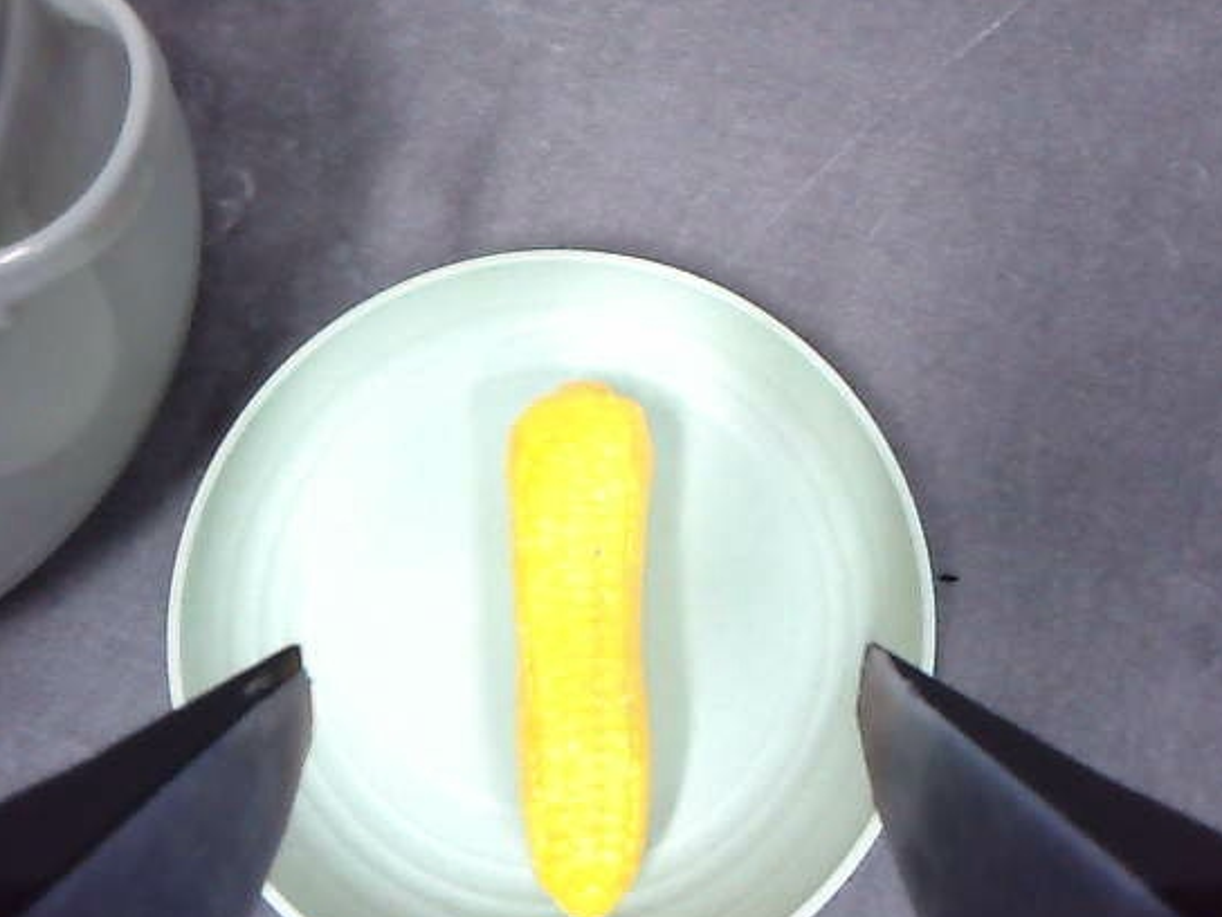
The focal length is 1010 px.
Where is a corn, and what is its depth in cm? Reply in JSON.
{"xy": [580, 450], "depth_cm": 26.4}
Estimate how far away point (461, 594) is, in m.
0.295
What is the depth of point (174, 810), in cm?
9.4
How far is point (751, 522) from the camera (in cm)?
29.5
